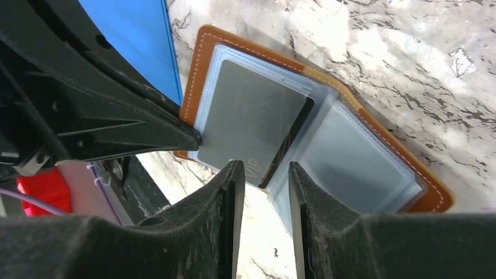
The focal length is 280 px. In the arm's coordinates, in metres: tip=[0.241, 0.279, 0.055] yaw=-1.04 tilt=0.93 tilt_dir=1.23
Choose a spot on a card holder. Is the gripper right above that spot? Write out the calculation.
Card holder: pixel (274, 113)
Spot straight below the gripper: (293, 156)
Gap right in the image ≈ -0.005 m
Gap up in the image ≈ 0.027 m
Image right, in the arm's axes = (cos(yaw), sin(yaw)) = (cos(-1.04), sin(-1.04)) = (0.506, -0.862)
Image up, in the arm's axes = (-sin(yaw), cos(yaw)) = (0.862, 0.506)
Move = gap right * image right + gap up * image up = -0.005 * (0.506, -0.862) + 0.027 * (0.862, 0.506) = (0.021, 0.018) m
Target = tip + move = (0.241, 0.279) + (0.021, 0.018) = (0.262, 0.297) m
Length of the move = sqrt(0.021^2 + 0.018^2) = 0.028 m
Lined up (within 0.02 m)? 0.028 >= 0.02, so no
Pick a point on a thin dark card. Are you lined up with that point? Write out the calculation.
Thin dark card: pixel (256, 108)
Spot straight below the gripper: (293, 156)
Gap right in the image ≈ -0.014 m
Gap up in the image ≈ 0.029 m
Image right, in the arm's axes = (cos(yaw), sin(yaw)) = (cos(-1.04), sin(-1.04)) = (0.506, -0.862)
Image up, in the arm's axes = (-sin(yaw), cos(yaw)) = (0.862, 0.506)
Move = gap right * image right + gap up * image up = -0.014 * (0.506, -0.862) + 0.029 * (0.862, 0.506) = (0.018, 0.027) m
Target = tip + move = (0.241, 0.279) + (0.018, 0.027) = (0.259, 0.306) m
Length of the move = sqrt(0.018^2 + 0.027^2) = 0.032 m
Lined up (within 0.02 m)? 0.032 >= 0.02, so no
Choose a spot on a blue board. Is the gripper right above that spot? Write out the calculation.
Blue board: pixel (122, 0)
Spot straight below the gripper: (293, 156)
Gap right in the image ≈ -0.223 m
Gap up in the image ≈ 0.124 m
Image right, in the arm's axes = (cos(yaw), sin(yaw)) = (cos(-1.04), sin(-1.04)) = (0.506, -0.862)
Image up, in the arm's axes = (-sin(yaw), cos(yaw)) = (0.862, 0.506)
Move = gap right * image right + gap up * image up = -0.223 * (0.506, -0.862) + 0.124 * (0.862, 0.506) = (-0.006, 0.255) m
Target = tip + move = (0.241, 0.279) + (-0.006, 0.255) = (0.235, 0.534) m
Length of the move = sqrt((-0.006)^2 + 0.255^2) = 0.255 m
Lined up (within 0.02 m)? 0.255 >= 0.02, so no
